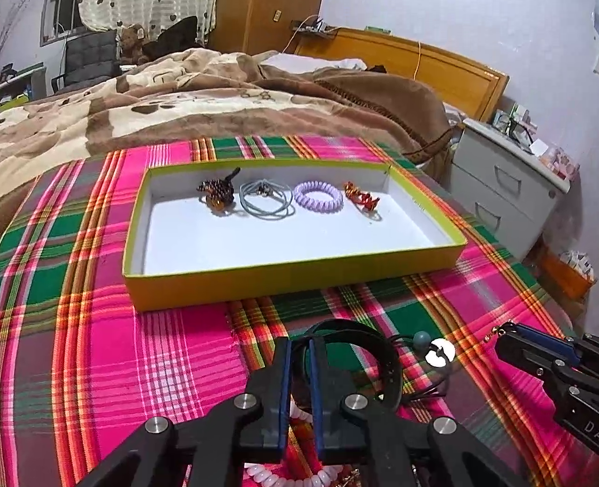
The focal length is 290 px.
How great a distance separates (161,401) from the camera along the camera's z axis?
0.13 metres

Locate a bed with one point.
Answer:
(166, 103)

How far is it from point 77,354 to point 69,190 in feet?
0.76

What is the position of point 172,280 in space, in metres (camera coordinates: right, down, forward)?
(-0.075, 0.020, 0.156)

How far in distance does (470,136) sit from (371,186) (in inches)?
27.13

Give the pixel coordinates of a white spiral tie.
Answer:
[292, 481]

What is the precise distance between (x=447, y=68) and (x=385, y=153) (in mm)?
1046

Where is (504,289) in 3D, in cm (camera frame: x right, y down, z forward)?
(22.3, 4.4, 25.1)

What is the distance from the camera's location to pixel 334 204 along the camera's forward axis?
28.8 cm

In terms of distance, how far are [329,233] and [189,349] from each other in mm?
159

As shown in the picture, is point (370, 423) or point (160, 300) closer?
point (370, 423)

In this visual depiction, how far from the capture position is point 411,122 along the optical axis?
815mm

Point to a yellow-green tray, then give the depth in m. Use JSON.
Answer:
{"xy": [287, 278], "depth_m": 0.187}

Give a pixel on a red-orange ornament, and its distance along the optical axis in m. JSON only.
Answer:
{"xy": [362, 196], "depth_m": 0.308}

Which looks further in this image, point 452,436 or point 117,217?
point 117,217

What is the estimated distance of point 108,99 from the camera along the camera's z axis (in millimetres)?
711

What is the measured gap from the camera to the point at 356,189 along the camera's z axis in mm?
320

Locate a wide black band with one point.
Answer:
(388, 355)

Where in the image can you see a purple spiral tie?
(318, 196)

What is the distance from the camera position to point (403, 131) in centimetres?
77.4

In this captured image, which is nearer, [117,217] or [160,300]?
[160,300]

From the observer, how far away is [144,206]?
8.99 inches

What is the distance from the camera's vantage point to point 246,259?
220mm
